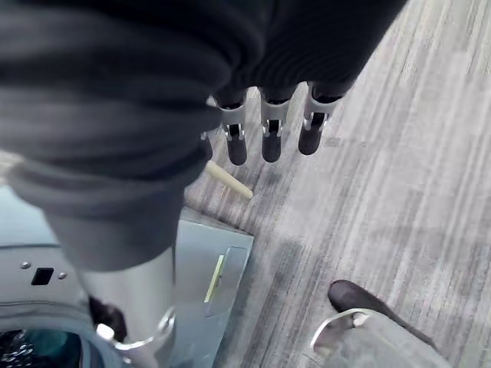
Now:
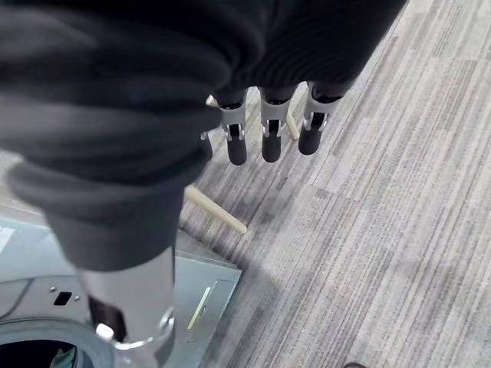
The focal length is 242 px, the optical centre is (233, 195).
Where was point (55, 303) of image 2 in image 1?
[33, 282]
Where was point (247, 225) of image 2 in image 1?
[252, 190]
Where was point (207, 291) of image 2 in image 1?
[221, 260]
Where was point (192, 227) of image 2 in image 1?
[192, 200]
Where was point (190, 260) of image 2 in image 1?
[199, 225]
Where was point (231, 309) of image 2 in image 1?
[248, 278]
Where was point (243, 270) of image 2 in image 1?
[255, 236]
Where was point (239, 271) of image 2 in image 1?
[251, 237]
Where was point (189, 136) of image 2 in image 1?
on the gripper
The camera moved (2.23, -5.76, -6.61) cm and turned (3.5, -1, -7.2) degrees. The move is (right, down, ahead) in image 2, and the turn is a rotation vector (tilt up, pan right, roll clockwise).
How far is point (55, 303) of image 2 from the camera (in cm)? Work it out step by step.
In image 1: (33, 282)
Lens distortion: small
Corrected for the turn = (33, 282) rotated by (-3.5, 1, 7.2) degrees = (26, 272)
Parallax in y = 272 - 303 = -31 px
Pixels from centre = 272 - 195 = 77 px
Depth = (focal length * move down - pixels from centre * move ahead) / parallax = (242 * (-5.76) - 77 * (-6.61)) / (-31) = (-1393.92 - (-508.97)) / (-31) = -884.95 / (-31) = 28.5 cm
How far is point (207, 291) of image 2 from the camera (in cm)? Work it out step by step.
In image 1: (221, 260)
Lens distortion: small
Corrected for the turn = (221, 260) rotated by (-3.5, 1, 7.2) degrees = (216, 274)
Parallax in y = 274 - 291 = -17 px
Pixels from centre = 274 - 195 = 79 px
Depth = (focal length * move down - pixels from centre * move ahead) / parallax = (242 * (-5.76) - 79 * (-6.61)) / (-17) = (-1393.92 - (-522.19)) / (-17) = -871.73 / (-17) = 51.3 cm
